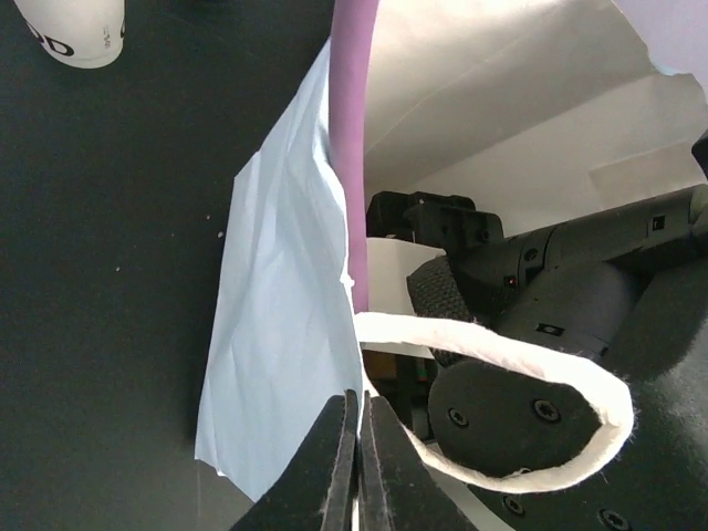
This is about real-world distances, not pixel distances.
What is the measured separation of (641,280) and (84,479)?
33.2 cm

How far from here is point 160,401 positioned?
309mm

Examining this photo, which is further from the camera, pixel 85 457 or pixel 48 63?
pixel 48 63

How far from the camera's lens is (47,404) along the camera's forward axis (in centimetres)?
28.4

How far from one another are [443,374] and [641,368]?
0.045 m

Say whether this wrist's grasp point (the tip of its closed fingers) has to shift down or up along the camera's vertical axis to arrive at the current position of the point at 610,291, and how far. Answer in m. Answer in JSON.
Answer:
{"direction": "up", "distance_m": 0.027}

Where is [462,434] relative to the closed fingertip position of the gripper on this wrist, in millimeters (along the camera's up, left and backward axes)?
(-11, -28, -18)

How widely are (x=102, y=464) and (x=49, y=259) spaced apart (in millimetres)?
147

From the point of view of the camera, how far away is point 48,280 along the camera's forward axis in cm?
30.2

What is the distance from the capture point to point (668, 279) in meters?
0.103

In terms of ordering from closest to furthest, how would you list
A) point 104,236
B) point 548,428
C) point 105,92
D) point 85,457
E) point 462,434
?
point 548,428
point 462,434
point 85,457
point 104,236
point 105,92

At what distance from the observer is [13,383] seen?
28.0 centimetres

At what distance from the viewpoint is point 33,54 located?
0.337m

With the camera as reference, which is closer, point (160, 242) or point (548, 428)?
point (548, 428)

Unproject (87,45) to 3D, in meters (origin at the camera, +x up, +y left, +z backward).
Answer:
(0.169, 0.204, -0.326)

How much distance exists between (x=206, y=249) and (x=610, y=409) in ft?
1.052

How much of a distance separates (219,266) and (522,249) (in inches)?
9.82

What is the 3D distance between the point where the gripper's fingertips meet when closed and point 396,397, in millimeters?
122

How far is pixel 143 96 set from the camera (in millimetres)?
362

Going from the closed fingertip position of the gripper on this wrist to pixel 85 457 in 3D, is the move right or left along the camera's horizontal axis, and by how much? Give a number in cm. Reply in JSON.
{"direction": "left", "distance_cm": 18.0}

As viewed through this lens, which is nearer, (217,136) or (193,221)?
(193,221)

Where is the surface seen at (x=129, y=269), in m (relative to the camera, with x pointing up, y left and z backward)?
(-0.001, 0.170, -0.324)

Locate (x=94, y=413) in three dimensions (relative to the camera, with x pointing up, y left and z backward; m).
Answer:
(-0.099, 0.178, -0.292)

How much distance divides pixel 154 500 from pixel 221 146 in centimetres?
27.8

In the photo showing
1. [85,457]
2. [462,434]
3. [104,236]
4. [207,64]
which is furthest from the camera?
[207,64]

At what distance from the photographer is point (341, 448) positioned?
0.220ft

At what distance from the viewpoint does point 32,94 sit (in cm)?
33.0
